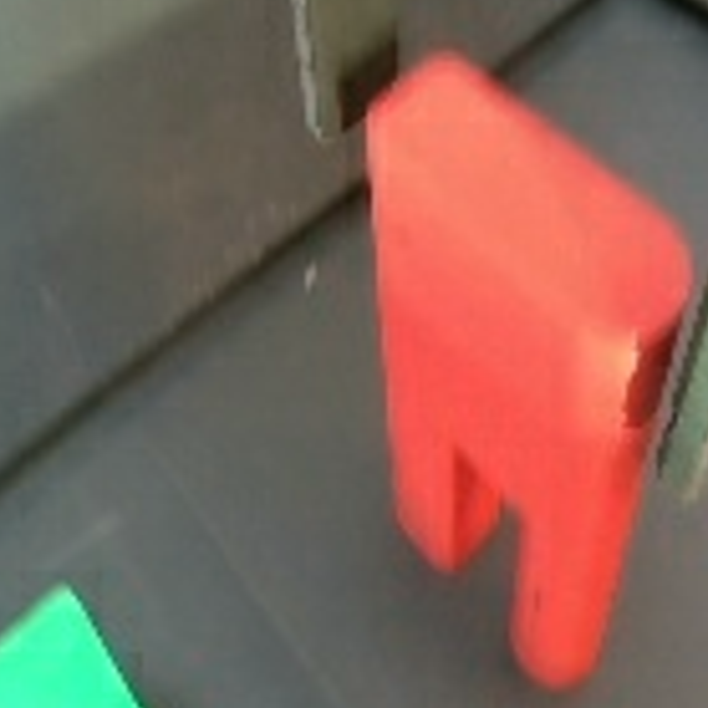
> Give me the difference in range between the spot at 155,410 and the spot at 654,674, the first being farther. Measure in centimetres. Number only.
5.9
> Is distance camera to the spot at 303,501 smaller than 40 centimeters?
Yes.
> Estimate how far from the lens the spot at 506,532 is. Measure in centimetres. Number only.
21.8
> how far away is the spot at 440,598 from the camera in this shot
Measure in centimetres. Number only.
21.0
